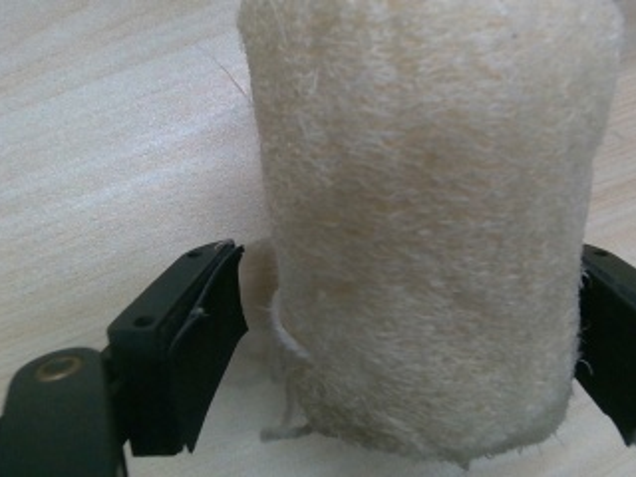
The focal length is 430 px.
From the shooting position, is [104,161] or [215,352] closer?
[215,352]

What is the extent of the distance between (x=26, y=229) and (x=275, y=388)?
2.95 inches

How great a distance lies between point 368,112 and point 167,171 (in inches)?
2.95

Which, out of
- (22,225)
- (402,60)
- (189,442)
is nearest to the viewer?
(402,60)

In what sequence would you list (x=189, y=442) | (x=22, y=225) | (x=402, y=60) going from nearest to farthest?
(x=402, y=60)
(x=189, y=442)
(x=22, y=225)

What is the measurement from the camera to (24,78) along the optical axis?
10.8 centimetres

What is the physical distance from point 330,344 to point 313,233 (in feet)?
0.059

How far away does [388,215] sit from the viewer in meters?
0.056

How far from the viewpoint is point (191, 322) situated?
7.3cm

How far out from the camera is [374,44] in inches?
1.97

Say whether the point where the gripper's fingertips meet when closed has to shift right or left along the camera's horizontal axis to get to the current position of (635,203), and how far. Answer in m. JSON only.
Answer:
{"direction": "right", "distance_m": 0.080}

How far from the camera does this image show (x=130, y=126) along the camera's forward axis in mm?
111

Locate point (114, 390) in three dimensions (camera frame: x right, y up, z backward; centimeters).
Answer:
(-3.0, -2.3, -6.6)

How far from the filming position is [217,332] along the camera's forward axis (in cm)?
8.4

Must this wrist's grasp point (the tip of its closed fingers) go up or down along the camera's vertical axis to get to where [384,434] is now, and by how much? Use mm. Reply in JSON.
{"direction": "down", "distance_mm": 23}

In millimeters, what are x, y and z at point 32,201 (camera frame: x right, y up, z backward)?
(-70, 9, -111)

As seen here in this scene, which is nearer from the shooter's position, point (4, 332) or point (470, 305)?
point (470, 305)

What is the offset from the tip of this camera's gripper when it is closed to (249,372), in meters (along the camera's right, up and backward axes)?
(-0.037, -0.029, -0.008)

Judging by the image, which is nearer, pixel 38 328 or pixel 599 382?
pixel 599 382

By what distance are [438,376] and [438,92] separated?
3.9cm

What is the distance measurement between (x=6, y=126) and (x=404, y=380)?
0.110 m

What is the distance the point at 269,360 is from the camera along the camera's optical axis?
12.0cm

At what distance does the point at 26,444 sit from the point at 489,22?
72 millimetres

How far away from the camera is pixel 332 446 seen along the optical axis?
124 millimetres

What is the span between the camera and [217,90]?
0.367 ft

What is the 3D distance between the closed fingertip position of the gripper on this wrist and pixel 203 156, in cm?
5.5

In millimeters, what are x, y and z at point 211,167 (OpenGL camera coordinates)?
(-27, 18, -114)
